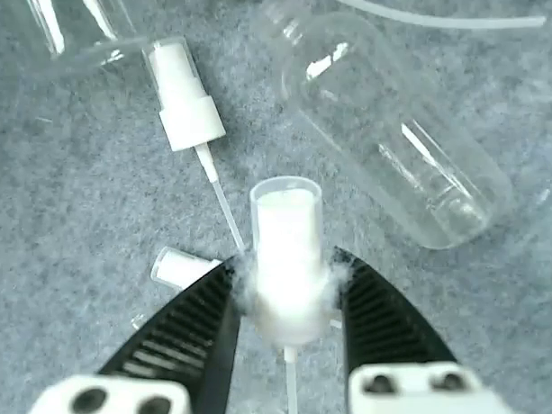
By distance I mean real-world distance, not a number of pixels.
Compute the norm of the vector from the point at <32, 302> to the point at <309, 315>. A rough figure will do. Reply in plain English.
It's about 18 cm.
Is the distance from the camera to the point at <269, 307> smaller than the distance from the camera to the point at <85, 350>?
Yes
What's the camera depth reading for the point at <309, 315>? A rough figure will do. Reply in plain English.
Approximately 12 cm.
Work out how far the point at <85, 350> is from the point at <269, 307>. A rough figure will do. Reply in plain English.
Just about 16 cm.
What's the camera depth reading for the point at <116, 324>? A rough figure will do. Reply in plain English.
22 cm.
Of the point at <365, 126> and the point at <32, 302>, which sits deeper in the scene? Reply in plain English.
The farther one is the point at <32, 302>.
